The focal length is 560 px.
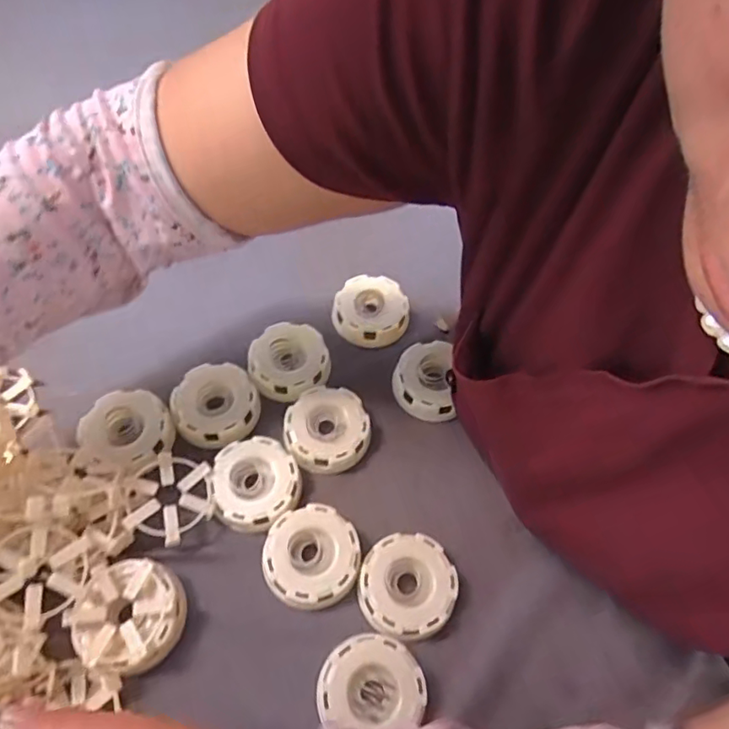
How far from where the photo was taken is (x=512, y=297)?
1.015ft

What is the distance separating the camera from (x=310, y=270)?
19.30 inches

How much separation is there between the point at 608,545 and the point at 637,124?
21.6 cm

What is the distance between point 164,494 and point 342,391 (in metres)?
0.151

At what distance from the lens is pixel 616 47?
20.1cm

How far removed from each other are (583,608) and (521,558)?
0.163ft

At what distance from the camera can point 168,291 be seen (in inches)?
17.72

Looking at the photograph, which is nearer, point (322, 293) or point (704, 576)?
point (704, 576)

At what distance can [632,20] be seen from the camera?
19.4 cm

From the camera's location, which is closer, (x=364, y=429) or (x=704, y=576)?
(x=704, y=576)

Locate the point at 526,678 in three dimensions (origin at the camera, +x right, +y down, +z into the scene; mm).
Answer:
(105, 205, 366)

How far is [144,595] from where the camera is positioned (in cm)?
35.7

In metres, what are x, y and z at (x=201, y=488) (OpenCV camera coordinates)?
(-0.117, 0.089, 0.403)

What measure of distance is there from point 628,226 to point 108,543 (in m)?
0.354

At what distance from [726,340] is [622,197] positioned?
2.84 inches

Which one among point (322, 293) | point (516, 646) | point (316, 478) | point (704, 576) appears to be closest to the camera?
point (704, 576)

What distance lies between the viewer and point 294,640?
365mm

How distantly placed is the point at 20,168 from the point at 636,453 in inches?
13.52

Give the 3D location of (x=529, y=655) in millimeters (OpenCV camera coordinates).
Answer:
(109, 192, 371)

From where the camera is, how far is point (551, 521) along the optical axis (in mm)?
342

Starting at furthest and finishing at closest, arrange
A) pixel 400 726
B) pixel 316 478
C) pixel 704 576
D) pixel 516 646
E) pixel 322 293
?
pixel 322 293 > pixel 316 478 > pixel 516 646 > pixel 400 726 > pixel 704 576

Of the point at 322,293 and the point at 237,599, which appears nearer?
the point at 237,599

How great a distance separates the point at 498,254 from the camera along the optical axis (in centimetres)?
29.5
